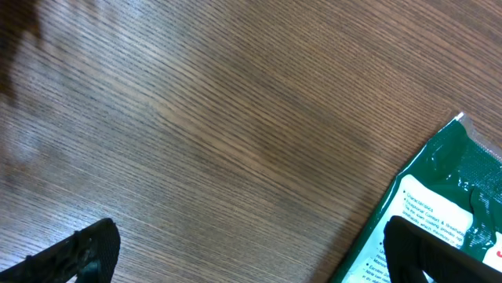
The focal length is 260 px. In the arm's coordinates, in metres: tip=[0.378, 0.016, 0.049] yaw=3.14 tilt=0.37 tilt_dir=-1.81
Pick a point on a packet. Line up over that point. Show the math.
Packet: at (443, 193)
Where the gripper would land: (241, 188)
Error right in the picture: about 0.135 m
Error up in the picture: about -0.007 m
Picture right, in the arm's axes = (cos(yaw), sin(yaw)) = (cos(3.14), sin(3.14)) = (-1.000, 0.002)
Picture up, in the arm's axes = (-sin(yaw), cos(yaw)) = (-0.002, -1.000)
Move = error right * picture right + error up * picture up = 0.135 * (-1.000, 0.002) + (-0.007) * (-0.002, -1.000) = (-0.135, 0.007) m
Target = tip + move = (0.378, 0.016) + (-0.135, 0.007) = (0.243, 0.023) m
Distance to move = sqrt((-0.135)^2 + 0.007^2) = 0.135 m
Lined up already (within 0.02 m)? 0.135 >= 0.02, so no
